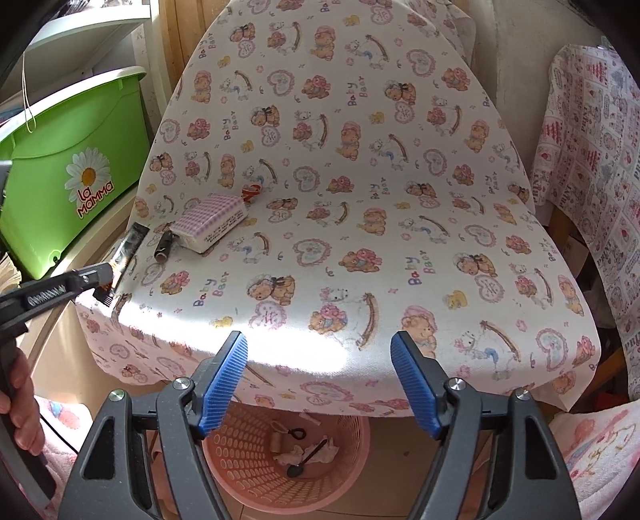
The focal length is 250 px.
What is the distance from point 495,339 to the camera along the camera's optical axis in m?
0.13

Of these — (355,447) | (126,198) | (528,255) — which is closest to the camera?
(528,255)

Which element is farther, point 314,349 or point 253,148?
point 253,148

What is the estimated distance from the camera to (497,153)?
0.23m

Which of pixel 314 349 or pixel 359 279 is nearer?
pixel 314 349

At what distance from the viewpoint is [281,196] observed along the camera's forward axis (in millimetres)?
290

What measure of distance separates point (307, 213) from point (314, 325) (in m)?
0.14

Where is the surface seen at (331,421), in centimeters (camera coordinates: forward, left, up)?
(44.7, -2.4, -31.9)

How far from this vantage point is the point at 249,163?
292mm

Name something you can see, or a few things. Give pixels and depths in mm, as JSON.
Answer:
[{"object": "pink basket", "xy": [247, 472], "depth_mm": 290}, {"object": "bear-print chair cover", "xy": [360, 200], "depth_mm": 263}]

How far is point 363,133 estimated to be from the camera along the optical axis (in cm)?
25.7

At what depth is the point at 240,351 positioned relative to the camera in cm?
10.7

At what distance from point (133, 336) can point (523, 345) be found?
31.3cm

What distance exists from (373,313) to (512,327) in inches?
4.04

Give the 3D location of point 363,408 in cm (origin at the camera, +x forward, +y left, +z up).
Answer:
(14.5, -3.0, -9.4)

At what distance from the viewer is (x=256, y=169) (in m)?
0.29

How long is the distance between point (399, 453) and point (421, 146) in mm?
550

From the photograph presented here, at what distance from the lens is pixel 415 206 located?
0.25 metres
